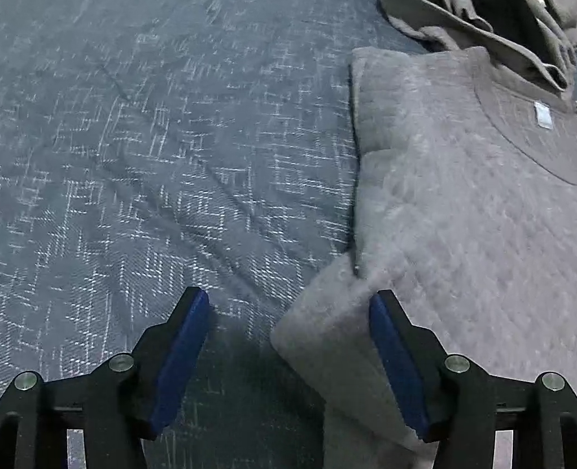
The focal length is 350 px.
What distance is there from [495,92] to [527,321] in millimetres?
201

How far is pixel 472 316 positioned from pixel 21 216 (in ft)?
0.746

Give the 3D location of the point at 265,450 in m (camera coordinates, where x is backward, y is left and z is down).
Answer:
(-0.121, 0.009, 0.088)

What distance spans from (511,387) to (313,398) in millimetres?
84

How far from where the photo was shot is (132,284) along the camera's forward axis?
0.460 ft

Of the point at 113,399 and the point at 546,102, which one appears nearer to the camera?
the point at 113,399

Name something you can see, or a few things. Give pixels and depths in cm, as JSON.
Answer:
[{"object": "sleeve cuff", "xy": [332, 337], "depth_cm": 12.7}, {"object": "grey quilted sweatshirt", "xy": [502, 212], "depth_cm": 17.9}, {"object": "blue bedspread", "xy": [90, 127], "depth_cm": 17.3}]

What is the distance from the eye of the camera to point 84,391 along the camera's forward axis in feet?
0.227

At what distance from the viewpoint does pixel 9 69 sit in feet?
0.608

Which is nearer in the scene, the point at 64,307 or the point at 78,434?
the point at 78,434

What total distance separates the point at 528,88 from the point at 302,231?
268 millimetres

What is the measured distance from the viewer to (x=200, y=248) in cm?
15.3

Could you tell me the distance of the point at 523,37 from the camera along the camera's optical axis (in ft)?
0.924

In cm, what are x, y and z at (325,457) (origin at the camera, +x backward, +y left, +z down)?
(-12.0, -1.5, 9.1)

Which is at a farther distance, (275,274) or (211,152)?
(211,152)

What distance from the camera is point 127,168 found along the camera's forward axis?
0.542 ft

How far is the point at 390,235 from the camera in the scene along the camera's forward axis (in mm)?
148

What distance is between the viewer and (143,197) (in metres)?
0.160
